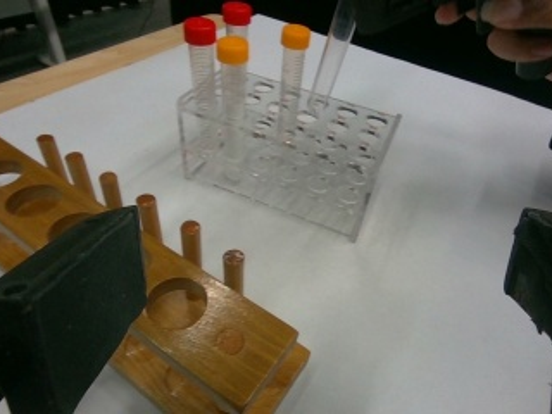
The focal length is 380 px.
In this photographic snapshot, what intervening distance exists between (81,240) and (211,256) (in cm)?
20.2

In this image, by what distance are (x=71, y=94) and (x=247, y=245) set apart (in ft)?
0.92

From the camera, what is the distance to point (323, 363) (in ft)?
0.72

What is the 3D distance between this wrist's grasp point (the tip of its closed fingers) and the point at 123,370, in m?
0.14

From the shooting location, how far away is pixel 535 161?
38.6 centimetres

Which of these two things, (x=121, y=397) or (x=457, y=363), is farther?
(x=457, y=363)

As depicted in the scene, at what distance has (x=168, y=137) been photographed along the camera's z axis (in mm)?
367

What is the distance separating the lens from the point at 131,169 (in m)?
0.33

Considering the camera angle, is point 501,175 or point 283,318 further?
point 501,175

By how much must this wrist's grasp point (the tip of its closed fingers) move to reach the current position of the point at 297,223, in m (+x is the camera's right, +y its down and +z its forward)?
(0.004, 0.005, 0.186)

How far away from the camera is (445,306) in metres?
0.25

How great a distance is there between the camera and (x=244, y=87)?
261 millimetres

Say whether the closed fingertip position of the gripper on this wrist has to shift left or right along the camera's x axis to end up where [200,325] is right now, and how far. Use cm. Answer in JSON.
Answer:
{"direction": "left", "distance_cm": 4.1}

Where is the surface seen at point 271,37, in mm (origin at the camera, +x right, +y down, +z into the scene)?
(-6, -260, 574)

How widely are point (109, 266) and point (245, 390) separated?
0.07 m

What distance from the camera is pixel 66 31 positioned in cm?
203.8

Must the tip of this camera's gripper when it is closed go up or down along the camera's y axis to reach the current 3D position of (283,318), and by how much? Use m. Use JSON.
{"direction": "down", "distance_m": 0.063}

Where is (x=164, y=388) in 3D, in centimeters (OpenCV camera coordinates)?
(-5.5, 9.1, 18.8)

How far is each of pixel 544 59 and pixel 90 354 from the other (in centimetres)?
29.6

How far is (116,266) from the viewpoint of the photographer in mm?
76

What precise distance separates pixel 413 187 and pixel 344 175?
11.4 centimetres

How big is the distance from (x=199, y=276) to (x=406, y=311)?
6.13 inches

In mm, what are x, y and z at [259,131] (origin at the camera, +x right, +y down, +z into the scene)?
(-11, -53, 264)

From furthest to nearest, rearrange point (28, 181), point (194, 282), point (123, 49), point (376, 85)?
point (123, 49) > point (376, 85) > point (28, 181) > point (194, 282)

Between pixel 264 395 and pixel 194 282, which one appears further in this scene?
pixel 264 395

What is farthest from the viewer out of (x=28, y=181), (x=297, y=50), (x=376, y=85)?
(x=376, y=85)

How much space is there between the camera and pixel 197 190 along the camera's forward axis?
1.040 feet
